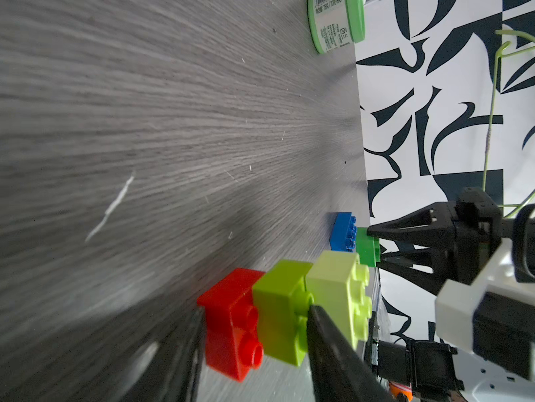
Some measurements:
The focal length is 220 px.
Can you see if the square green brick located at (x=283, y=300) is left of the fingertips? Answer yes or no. no
